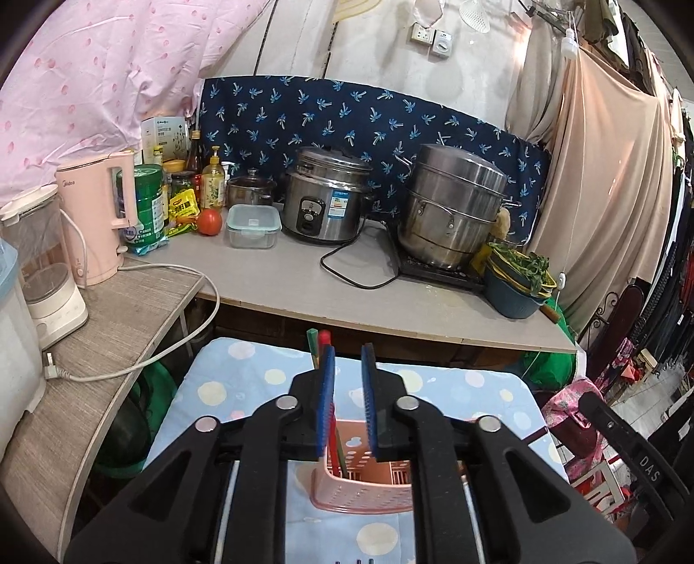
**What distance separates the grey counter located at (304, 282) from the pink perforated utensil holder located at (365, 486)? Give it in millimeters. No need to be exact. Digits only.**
464

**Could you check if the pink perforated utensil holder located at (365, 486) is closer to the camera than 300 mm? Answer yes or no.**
Yes

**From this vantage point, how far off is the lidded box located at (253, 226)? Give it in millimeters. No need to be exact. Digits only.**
633

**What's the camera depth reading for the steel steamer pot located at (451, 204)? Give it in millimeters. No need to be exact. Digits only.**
614

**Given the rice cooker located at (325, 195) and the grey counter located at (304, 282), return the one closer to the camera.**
grey counter

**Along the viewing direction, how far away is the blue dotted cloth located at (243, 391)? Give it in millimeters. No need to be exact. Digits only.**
362

